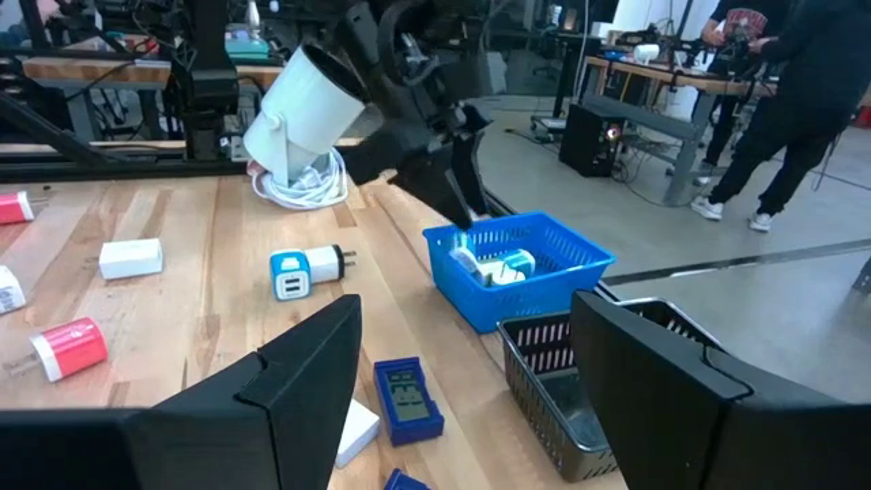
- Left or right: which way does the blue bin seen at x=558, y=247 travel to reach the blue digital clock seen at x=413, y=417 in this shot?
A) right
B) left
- B
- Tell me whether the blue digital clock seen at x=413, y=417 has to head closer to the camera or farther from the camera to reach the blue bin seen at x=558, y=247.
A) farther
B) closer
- A
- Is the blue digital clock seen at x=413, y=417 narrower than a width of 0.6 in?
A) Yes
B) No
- B
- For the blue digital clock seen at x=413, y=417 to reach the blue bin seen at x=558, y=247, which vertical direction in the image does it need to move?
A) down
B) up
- B
